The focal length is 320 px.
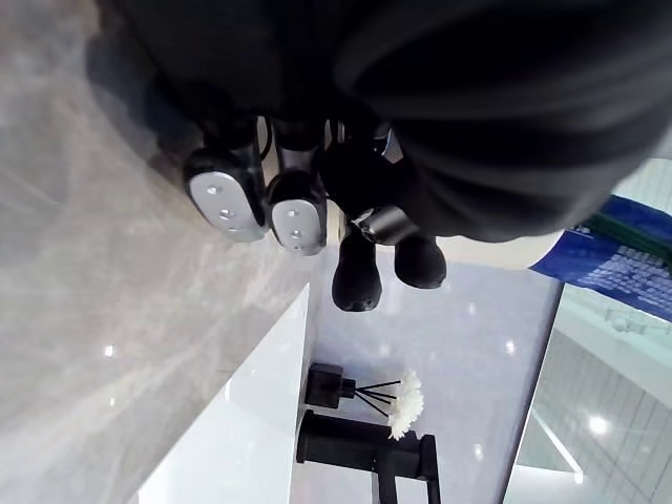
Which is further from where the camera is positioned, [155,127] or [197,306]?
[197,306]

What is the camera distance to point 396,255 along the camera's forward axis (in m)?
0.102

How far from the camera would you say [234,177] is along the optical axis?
82mm

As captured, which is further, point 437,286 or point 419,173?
point 437,286

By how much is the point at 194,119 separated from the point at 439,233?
0.214ft

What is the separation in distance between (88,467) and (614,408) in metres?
0.545

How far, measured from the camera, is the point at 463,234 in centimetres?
7.2

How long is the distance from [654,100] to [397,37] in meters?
0.037

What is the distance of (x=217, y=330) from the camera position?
0.126 m

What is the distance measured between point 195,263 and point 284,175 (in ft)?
0.141

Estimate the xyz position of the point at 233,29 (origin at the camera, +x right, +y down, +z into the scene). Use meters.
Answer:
(-0.019, -0.039, 0.053)

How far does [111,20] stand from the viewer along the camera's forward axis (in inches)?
2.39

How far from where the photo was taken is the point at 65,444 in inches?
2.49

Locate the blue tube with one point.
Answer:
(625, 264)

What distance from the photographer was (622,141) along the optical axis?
47 mm

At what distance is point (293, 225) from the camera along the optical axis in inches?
3.70

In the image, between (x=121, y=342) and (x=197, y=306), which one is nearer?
(x=121, y=342)

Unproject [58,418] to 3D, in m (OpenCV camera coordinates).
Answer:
(-0.056, 0.031, 0.061)
